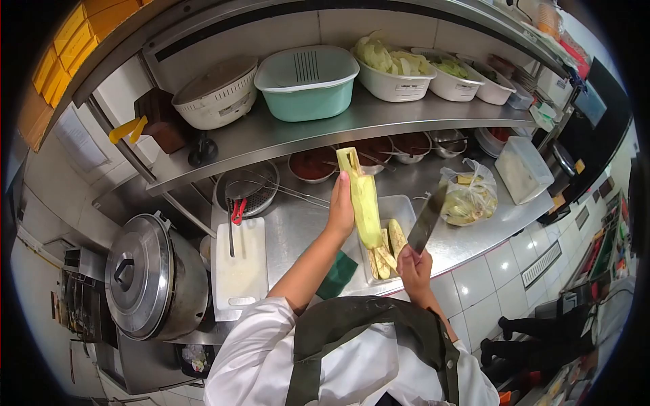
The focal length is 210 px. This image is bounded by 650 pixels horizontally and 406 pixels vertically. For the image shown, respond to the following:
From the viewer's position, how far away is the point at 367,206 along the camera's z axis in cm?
33.7

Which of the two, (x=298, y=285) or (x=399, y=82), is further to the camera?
(x=399, y=82)

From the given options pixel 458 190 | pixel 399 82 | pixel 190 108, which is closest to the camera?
pixel 190 108

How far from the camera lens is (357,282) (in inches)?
24.34

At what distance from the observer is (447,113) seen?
0.475 m

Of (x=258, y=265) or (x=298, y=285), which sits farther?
(x=258, y=265)

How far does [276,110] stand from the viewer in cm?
40.7

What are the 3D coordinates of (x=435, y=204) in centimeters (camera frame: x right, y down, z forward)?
(14.7, 0.0, 25.7)

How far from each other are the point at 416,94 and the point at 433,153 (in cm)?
50.0

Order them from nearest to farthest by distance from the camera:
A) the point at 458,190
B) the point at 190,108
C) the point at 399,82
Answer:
the point at 190,108, the point at 399,82, the point at 458,190

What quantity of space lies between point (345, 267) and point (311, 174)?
1.151ft

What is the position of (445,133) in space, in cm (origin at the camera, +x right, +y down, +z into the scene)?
(56.7, -34.0, 84.3)

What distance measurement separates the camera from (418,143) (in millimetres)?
756

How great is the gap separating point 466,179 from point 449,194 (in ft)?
0.583

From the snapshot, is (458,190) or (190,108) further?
(458,190)

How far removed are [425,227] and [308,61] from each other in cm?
53.7

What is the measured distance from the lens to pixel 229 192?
70.5 cm

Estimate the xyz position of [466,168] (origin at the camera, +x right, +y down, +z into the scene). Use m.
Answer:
(0.652, -0.169, 0.814)

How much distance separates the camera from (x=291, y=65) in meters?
0.489

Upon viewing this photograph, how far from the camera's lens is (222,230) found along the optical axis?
720 millimetres

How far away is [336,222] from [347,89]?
0.284 meters

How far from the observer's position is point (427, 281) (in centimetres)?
32.0

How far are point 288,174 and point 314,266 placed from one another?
524mm
